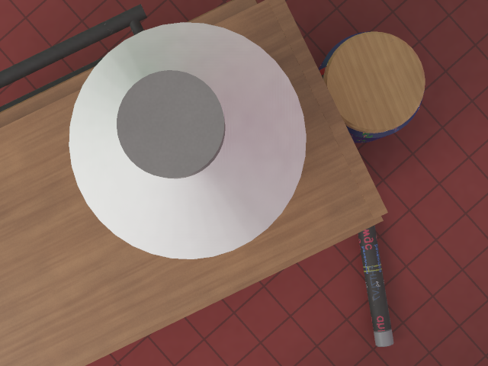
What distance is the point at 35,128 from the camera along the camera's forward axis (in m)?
0.545

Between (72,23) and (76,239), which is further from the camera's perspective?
(72,23)

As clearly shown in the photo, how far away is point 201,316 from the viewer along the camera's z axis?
76.8 centimetres

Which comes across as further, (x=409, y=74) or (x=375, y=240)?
(x=375, y=240)

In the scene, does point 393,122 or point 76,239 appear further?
point 393,122

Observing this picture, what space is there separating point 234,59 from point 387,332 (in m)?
0.511

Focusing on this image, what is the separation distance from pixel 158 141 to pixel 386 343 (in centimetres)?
56.1

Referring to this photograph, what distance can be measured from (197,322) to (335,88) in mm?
252

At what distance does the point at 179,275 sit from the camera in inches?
21.46

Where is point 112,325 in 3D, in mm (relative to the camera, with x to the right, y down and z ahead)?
(-85, 92, 544)

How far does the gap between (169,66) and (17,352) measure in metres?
0.333

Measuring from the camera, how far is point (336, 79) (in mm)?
671

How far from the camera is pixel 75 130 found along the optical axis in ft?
1.005

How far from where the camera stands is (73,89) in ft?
1.829

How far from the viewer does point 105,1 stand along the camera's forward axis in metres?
0.770

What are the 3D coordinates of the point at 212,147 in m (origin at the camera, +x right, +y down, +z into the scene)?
(-0.009, -0.010, 0.235)

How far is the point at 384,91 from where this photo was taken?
0.671 metres

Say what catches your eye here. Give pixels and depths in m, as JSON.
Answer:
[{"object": "jar", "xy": [374, 84], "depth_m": 0.671}, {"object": "marker", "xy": [375, 287], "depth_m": 0.753}]
